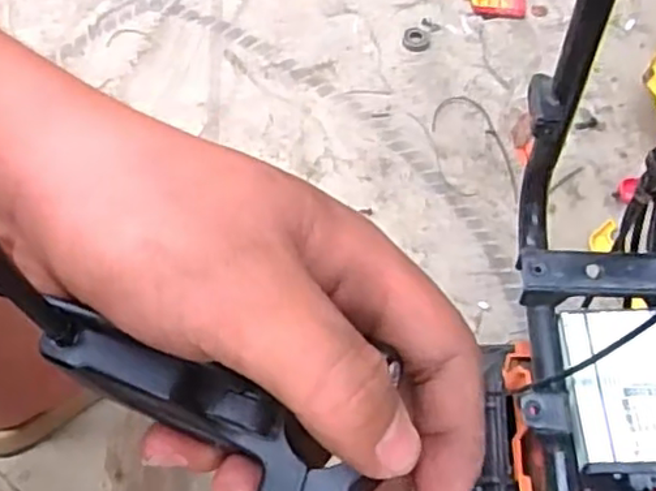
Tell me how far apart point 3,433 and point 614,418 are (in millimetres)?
551

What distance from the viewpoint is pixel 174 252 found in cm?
15.6

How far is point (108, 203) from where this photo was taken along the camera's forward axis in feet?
0.534

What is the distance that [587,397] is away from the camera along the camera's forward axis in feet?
1.518

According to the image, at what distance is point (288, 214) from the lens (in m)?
0.177

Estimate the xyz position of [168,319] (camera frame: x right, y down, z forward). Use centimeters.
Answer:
(-3.5, 1.6, 15.9)

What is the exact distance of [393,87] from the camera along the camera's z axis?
94.2cm

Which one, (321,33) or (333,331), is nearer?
(333,331)

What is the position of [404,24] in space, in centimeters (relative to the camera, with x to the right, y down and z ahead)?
(10.3, -29.9, 98.6)

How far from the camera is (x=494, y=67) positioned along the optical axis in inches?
37.55

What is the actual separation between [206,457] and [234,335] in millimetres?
69

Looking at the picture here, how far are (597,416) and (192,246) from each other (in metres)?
0.371

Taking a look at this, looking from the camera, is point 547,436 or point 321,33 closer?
point 547,436

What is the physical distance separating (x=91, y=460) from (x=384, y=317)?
0.603 meters

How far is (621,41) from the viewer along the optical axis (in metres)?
1.001

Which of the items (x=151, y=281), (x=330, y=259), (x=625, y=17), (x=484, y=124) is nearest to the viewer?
(x=151, y=281)

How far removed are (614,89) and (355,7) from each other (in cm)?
35.5

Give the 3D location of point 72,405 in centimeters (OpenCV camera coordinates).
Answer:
(-25.2, 15.8, 71.5)

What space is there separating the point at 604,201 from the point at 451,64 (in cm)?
25.9

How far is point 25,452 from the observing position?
711mm

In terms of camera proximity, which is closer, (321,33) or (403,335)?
(403,335)

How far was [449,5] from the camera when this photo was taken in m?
1.004

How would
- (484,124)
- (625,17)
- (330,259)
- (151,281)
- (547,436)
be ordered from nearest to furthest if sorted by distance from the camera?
(151,281) → (330,259) → (547,436) → (484,124) → (625,17)
